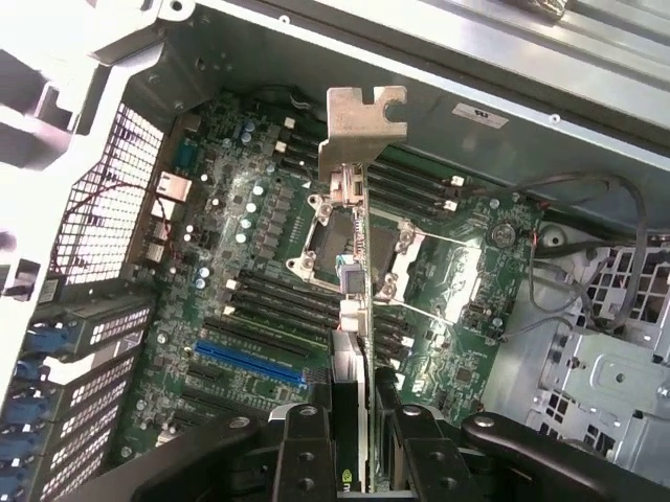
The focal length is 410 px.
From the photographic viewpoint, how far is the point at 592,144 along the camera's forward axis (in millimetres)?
206

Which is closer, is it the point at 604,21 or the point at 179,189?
the point at 179,189

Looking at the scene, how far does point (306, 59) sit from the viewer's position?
0.739 feet

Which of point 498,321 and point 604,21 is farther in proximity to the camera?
point 604,21

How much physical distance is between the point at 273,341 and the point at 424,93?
8.54 inches

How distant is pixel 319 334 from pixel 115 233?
0.169 m

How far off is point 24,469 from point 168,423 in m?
0.113

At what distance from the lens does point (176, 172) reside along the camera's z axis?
330 millimetres

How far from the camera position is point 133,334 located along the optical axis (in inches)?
12.20

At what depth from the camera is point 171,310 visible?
34.0 cm

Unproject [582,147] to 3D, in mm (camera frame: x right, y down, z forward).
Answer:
(130, -57, 214)

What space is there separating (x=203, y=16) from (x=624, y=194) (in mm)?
279

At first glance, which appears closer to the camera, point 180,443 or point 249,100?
point 180,443

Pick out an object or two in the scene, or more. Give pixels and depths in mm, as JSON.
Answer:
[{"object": "motherboard", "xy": [241, 261], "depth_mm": 341}, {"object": "silver bracket", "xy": [362, 126], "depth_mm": 123}]

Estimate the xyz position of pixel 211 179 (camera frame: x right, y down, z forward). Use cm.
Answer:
(-10.0, -6.3, 33.9)

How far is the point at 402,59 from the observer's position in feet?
0.643

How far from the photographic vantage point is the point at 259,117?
1.115 feet

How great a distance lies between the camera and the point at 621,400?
0.909 ft
